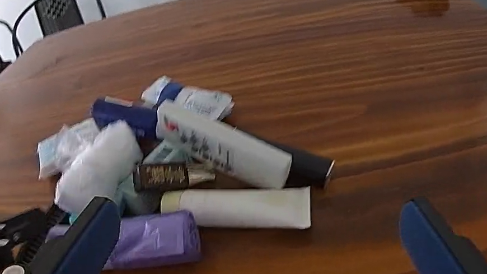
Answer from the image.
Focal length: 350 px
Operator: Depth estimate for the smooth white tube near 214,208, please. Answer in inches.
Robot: approx. 8.4 inches
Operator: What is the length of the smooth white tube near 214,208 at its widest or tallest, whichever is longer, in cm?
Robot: approx. 9.8 centimeters
